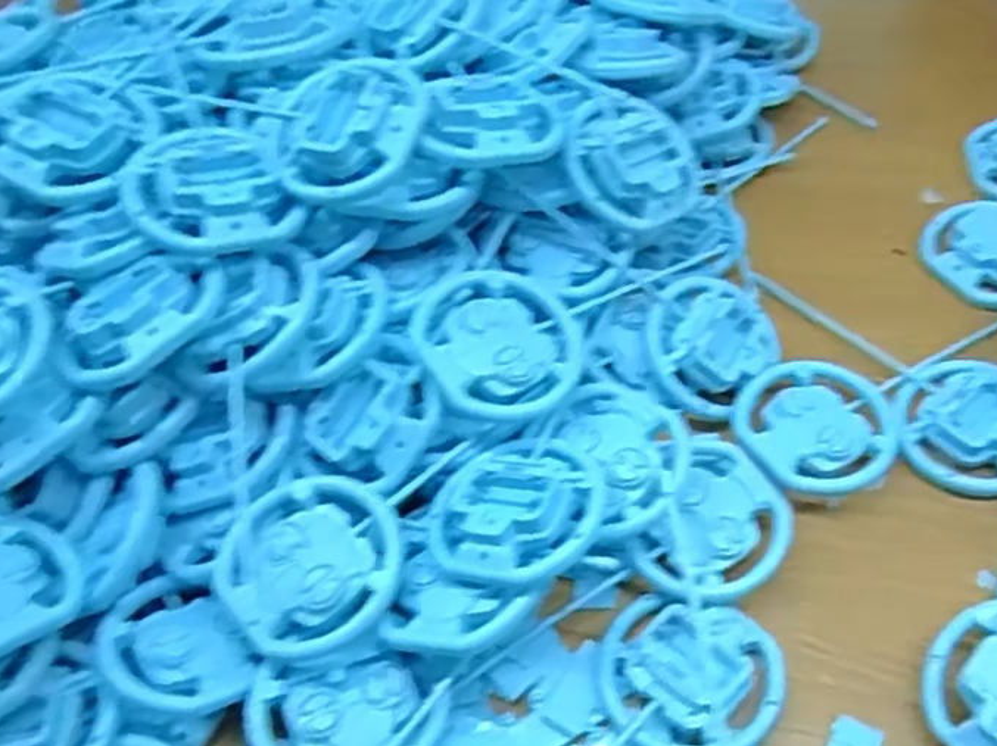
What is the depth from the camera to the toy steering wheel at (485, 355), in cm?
57.9
